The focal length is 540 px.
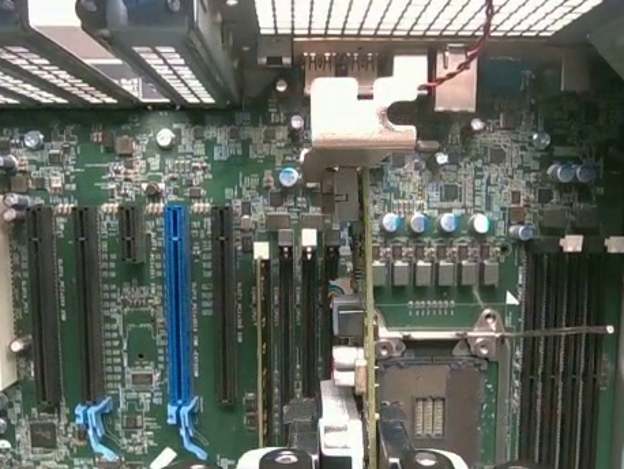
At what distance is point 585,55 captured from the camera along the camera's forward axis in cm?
21.8

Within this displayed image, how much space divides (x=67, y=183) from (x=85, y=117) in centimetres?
3.0

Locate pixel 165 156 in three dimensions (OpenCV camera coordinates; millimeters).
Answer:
(-66, -35, 242)

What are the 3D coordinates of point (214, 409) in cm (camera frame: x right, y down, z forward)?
(-4.6, 8.2, 24.9)

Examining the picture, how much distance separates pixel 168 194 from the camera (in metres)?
0.24

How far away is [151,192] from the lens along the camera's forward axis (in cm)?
24.0

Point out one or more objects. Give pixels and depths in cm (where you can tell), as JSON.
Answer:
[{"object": "thin red wire", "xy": [488, 14]}, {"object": "motherboard", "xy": [153, 331], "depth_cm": 24.6}, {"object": "processor socket", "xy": [431, 386], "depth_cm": 24.9}, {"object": "gpu", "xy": [365, 331]}]

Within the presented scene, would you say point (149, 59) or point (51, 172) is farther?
point (51, 172)

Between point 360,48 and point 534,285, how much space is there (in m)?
0.13

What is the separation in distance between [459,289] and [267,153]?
0.11 meters

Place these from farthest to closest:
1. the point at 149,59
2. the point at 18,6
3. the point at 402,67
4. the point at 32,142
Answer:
1. the point at 32,142
2. the point at 402,67
3. the point at 149,59
4. the point at 18,6

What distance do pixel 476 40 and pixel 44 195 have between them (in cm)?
19.6

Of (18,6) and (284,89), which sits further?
(284,89)

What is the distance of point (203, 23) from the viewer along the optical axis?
144 mm

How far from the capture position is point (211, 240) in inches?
9.59

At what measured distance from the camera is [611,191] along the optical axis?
24.9 centimetres

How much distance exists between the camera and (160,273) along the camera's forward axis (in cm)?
24.5

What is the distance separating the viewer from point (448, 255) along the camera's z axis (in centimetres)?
24.8
